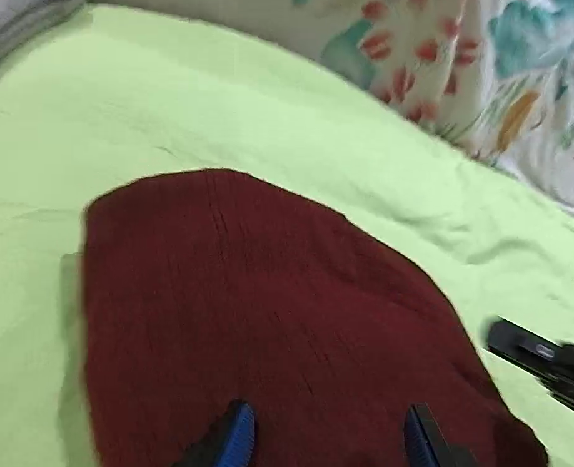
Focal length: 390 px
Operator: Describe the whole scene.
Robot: A dark maroon piece of fabric lies on a pale green cloth surface. Fabric with a floral print runs along the top right, and a bit of grey shows in the top left corner. Dark gripper tips with some blue on them poke in at the bottom, and a blurry black object sits at the right edge.
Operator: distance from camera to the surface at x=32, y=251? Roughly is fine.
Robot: 202 mm
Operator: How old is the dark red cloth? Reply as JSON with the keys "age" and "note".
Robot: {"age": null, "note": "The photo can't show how old the cloth is."}
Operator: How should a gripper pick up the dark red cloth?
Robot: Pinch a raised fold or an edge of the cloth gently and lift it slowly so it doesn't snag or drag the sheet beneath.
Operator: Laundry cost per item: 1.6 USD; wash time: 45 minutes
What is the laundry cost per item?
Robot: 1.6 USD per item
